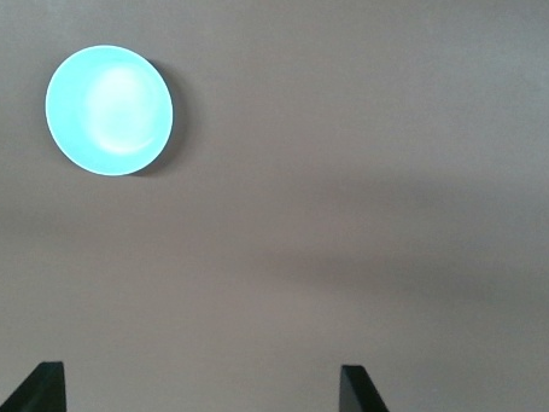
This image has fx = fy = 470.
[INFO] the point at [483, 7] depth (from camera): 457 mm
[INFO] the point at [404, 192] depth (from camera): 501 mm
[INFO] the point at [316, 227] depth (from camera): 506 mm
